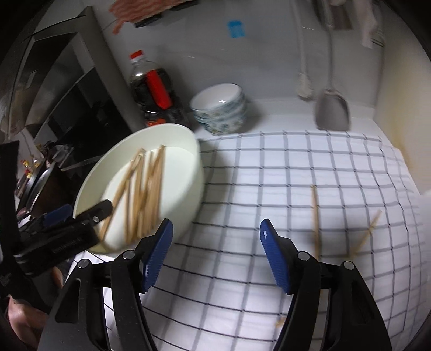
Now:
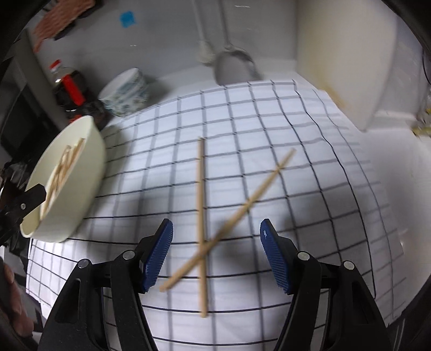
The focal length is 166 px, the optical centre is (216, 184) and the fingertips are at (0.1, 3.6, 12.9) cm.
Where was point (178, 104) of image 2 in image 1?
[285, 139]
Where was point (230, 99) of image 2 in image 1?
[332, 147]
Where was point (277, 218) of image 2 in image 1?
[364, 269]
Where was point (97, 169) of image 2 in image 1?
[198, 190]
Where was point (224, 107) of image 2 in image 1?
[327, 154]
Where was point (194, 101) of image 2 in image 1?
[300, 141]
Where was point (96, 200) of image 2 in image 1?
[192, 226]
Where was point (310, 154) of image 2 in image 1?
[389, 215]
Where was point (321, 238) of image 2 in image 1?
[385, 285]
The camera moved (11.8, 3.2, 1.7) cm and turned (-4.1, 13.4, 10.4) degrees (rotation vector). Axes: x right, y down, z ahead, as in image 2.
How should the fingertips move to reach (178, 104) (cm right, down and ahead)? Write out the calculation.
In image 1: (285, 139)
Lens distortion: too large to triangulate
Depth ≈ 29.3 cm
Right of the camera ≈ -7.4 cm
Down from the camera ≈ -15.7 cm
Offset = (right, down, depth) - fingertips = (-7.4, -15.7, 29.3) - (0.1, 3.6, 12.9) = (-7.5, -19.3, 16.4) cm
Would the fingertips close on that exact spot? no
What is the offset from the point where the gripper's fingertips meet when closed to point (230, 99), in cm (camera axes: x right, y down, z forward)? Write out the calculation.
In image 1: (332, 147)
Lens distortion: too large to triangulate
Depth ≈ 28.2 cm
Right of the camera ≈ 2.6 cm
Down from the camera ≈ -15.8 cm
Offset = (right, down, depth) - fingertips = (2.6, -15.8, 28.2) - (0.1, 3.6, 12.9) = (2.5, -19.4, 15.3) cm
Would the fingertips close on that exact spot? no
